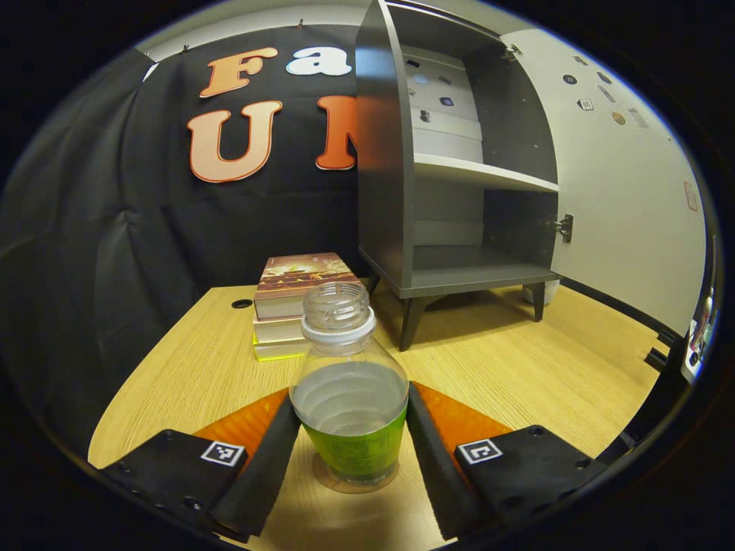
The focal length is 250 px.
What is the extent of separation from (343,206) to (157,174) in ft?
2.150

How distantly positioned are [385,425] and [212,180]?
0.783 m

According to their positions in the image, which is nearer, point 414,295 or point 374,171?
point 414,295

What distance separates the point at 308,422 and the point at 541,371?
1.254ft

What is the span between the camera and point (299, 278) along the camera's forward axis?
39.1 cm

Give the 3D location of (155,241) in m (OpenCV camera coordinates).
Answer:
(-0.698, -0.134, 0.580)

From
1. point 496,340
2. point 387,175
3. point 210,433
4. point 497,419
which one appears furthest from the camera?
point 496,340

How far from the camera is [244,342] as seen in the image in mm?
390

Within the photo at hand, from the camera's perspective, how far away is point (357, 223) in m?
0.701

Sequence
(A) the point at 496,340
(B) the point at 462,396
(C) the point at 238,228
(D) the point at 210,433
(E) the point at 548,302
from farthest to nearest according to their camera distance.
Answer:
(C) the point at 238,228 > (E) the point at 548,302 > (A) the point at 496,340 > (B) the point at 462,396 > (D) the point at 210,433

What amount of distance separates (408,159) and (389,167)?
63 millimetres

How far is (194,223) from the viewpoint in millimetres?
610

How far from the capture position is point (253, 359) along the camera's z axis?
1.134 feet

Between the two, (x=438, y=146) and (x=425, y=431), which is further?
(x=438, y=146)

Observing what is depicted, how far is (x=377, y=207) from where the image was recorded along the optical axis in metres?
0.411

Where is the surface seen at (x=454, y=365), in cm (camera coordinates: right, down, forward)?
(13.8, 15.8, 34.2)

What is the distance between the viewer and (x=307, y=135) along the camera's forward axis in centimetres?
58.5

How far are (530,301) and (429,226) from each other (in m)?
0.350

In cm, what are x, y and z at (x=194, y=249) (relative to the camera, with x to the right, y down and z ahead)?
(-54.9, -9.6, 63.8)

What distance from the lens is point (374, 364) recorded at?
112mm

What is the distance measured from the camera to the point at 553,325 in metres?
0.428

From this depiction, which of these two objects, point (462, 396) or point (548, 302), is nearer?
point (462, 396)

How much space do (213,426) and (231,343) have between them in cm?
36.2
